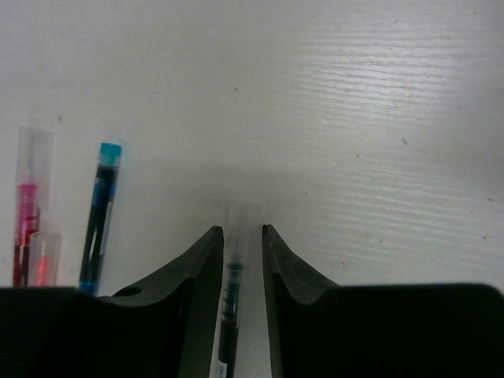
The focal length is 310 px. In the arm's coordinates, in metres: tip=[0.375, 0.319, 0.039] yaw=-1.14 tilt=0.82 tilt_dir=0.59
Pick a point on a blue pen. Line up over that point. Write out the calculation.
Blue pen: at (107, 169)
Where the gripper would land: (245, 229)
Offset right in the image ≈ -0.070 m
Offset up in the image ≈ 0.031 m
Image right, in the arm's axes = (cos(yaw), sin(yaw)) = (cos(-1.14), sin(-1.14)) = (0.418, -0.909)
Image up, in the arm's axes = (-sin(yaw), cos(yaw)) = (0.909, 0.418)
Move = offset right · image right + offset up · image up = -0.070 · (0.418, -0.909) + 0.031 · (0.909, 0.418) = (-0.001, 0.077) m
Goal = tip + move = (0.375, 0.319) + (-0.001, 0.077) = (0.374, 0.396) m
Distance to move = √((-0.001)² + 0.077²) = 0.077 m
Lined up to begin with (within 0.02 m)? 0.077 ≥ 0.02, so no
